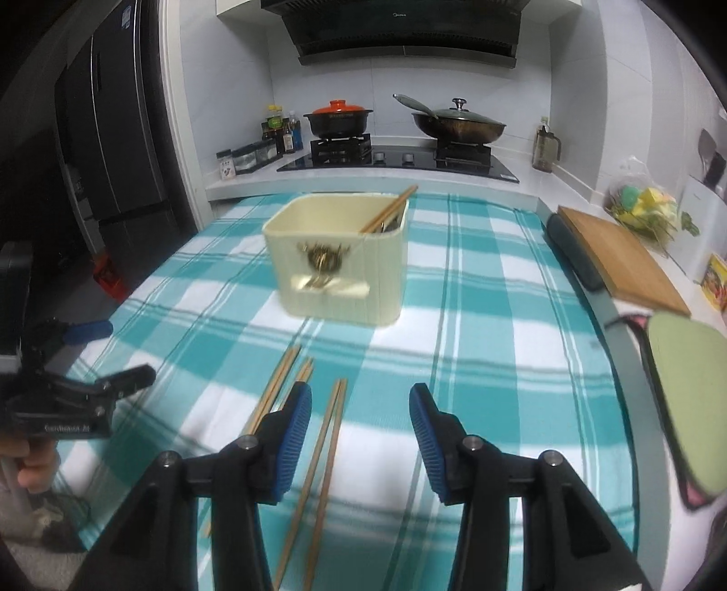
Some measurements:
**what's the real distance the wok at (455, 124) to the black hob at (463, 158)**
0.138 m

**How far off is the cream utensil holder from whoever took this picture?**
0.301 m

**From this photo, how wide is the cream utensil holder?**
0.156 m

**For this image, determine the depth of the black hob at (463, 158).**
0.761 m

